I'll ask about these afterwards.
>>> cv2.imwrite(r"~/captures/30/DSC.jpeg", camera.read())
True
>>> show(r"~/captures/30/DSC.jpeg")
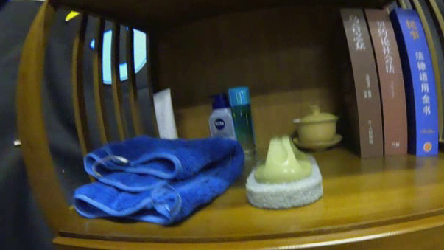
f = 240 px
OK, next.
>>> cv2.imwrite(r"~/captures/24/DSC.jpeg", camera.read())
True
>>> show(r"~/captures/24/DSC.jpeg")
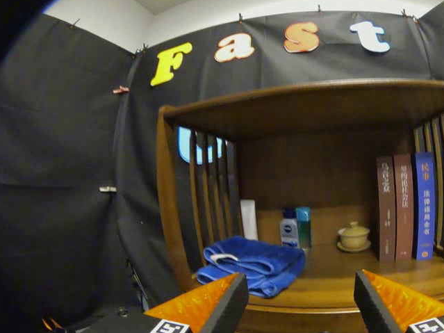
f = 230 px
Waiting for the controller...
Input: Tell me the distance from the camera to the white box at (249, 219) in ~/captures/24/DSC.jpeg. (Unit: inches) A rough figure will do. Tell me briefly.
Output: Roughly 24 inches from the viewpoint.
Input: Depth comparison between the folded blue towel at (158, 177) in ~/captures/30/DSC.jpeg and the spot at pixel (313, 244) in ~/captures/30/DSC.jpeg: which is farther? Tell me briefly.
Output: Probably the folded blue towel at (158, 177) in ~/captures/30/DSC.jpeg.
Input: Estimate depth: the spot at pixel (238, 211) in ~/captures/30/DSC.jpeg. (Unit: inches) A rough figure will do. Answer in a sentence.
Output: It's roughly 8 inches from the lens.
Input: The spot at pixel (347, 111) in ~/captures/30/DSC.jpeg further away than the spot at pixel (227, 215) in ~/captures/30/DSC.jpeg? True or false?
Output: True
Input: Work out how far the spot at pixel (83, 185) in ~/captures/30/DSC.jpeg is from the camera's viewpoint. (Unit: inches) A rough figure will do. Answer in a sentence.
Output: I'd estimate 10 inches.
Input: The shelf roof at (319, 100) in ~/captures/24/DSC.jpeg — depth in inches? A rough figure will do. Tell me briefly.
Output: Roughly 13 inches from the viewpoint.
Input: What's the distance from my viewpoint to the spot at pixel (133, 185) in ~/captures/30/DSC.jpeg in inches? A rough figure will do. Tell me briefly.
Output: Looks like 9 inches.
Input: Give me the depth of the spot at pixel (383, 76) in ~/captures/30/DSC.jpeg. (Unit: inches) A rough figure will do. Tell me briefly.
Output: Estimated at 11 inches.
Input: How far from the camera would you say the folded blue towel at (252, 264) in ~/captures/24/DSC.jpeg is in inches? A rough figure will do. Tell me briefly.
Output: 15 inches.
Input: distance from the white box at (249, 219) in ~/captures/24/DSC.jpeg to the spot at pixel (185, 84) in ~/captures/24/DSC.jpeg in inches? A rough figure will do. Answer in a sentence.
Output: It's about 38 inches.
